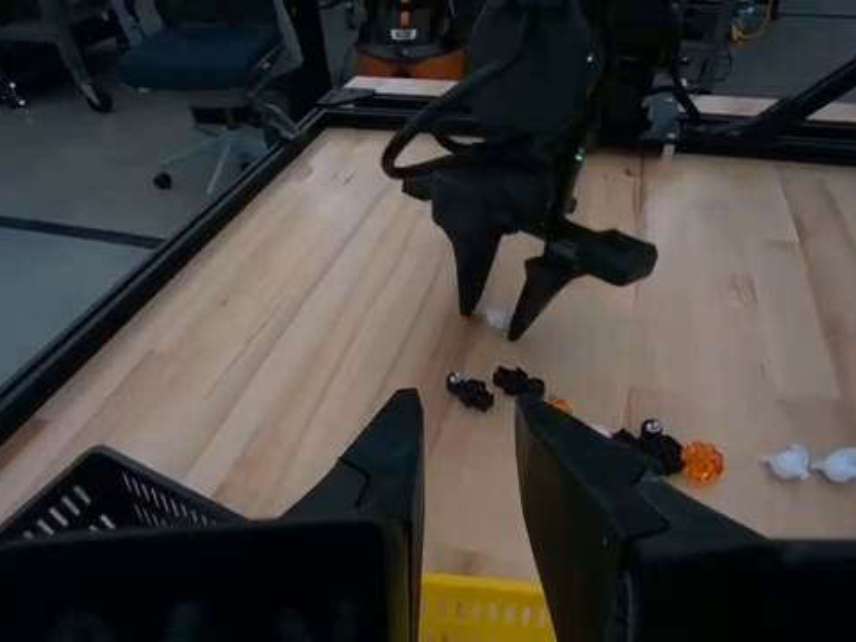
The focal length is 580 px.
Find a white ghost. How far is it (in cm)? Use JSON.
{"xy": [787, 462], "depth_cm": 33.0}
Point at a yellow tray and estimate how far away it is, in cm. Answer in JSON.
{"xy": [477, 609], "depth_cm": 24.1}
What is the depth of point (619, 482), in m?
0.07
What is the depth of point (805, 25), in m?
3.82
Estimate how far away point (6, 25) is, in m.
3.30
